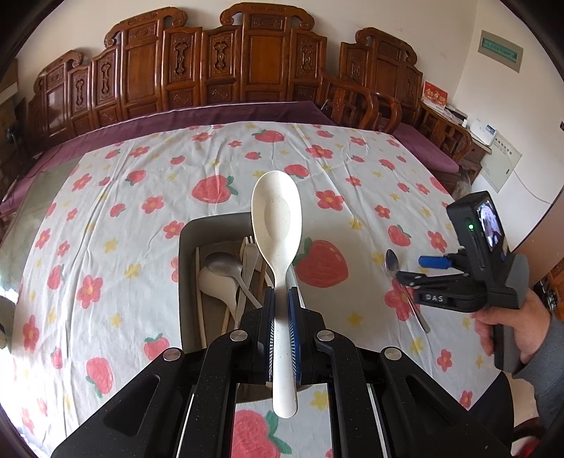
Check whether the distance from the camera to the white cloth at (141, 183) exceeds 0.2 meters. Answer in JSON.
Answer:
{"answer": true}
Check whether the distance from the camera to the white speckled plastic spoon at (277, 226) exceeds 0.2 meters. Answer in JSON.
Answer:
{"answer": false}
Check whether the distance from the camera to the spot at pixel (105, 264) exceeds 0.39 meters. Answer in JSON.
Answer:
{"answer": false}
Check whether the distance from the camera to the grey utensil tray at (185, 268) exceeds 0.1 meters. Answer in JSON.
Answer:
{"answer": true}
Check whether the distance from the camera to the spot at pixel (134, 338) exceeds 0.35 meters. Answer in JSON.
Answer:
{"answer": false}
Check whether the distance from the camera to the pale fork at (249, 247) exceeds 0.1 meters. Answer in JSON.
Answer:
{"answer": true}
